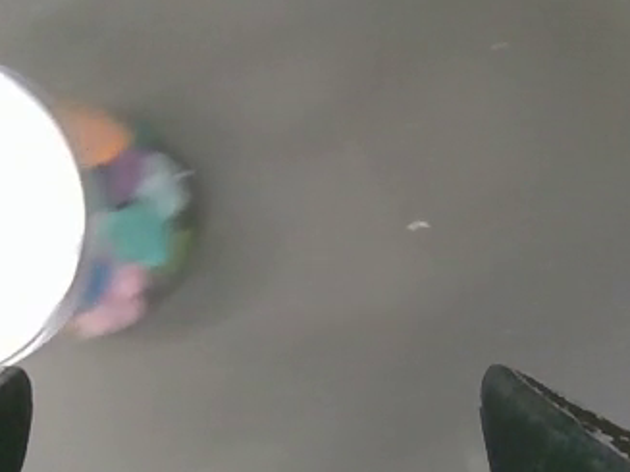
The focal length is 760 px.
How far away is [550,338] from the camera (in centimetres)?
26.0

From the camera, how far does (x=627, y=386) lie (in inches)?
10.08

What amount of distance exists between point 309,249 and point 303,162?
0.102 ft

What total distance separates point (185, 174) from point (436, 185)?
9.1 centimetres

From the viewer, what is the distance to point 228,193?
0.278m

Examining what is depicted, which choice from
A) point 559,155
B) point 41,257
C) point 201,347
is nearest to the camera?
point 41,257

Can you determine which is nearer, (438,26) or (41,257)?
(41,257)

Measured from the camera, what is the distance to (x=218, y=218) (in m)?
0.279

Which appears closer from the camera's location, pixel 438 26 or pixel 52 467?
pixel 438 26

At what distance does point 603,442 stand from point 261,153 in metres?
0.192

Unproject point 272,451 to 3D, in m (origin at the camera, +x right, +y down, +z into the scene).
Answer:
(-0.016, 0.080, 0.276)

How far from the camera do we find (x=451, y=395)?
265mm

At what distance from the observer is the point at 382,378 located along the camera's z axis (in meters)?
0.270

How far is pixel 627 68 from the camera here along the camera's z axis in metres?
0.255

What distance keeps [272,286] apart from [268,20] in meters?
0.096

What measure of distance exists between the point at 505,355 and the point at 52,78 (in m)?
0.197

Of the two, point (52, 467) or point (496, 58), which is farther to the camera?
point (52, 467)

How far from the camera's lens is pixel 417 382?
0.267 metres

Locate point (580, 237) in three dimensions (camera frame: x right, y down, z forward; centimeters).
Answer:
(8.9, 0.1, 25.8)

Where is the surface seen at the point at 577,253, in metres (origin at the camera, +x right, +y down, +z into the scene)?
(0.088, 0.006, 0.258)

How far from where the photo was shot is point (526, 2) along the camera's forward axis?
260mm

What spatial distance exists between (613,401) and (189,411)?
0.494ft

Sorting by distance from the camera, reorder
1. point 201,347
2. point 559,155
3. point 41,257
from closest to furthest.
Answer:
point 41,257, point 559,155, point 201,347
